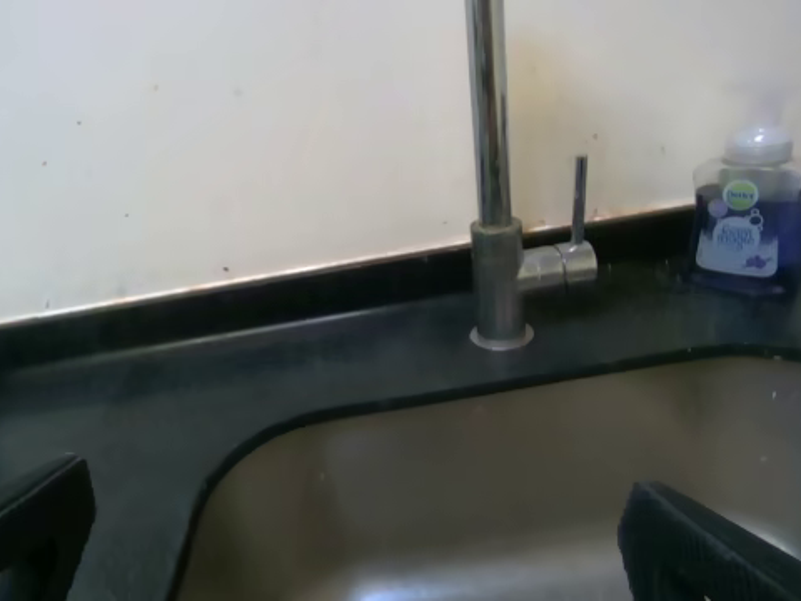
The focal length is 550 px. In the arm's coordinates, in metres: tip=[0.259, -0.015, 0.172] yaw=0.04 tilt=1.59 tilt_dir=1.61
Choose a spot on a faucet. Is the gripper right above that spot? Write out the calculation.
Faucet: at (488, 167)
Where the gripper would land: below the picture
Offset right in the picture ≈ 0.081 m
Offset up in the picture ≈ 0.320 m
Picture right, in the arm's axes = (cos(yaw), sin(yaw)) = (cos(0.04), sin(0.04)) = (0.999, 0.040)
Picture up, in the arm's axes = (-sin(yaw), cos(yaw)) = (-0.040, 0.999)
Move = offset right × picture right + offset up × picture up = 0.081 × (0.999, 0.040) + 0.320 × (-0.040, 0.999) = (0.068, 0.323) m
Goal = tip + move = (0.259, -0.015) + (0.068, 0.323) = (0.327, 0.308) m
Length of the move = √(0.068² + 0.323²) = 0.330 m
Lined up (within 0.02 m)? 0.330 ≥ 0.02, so no
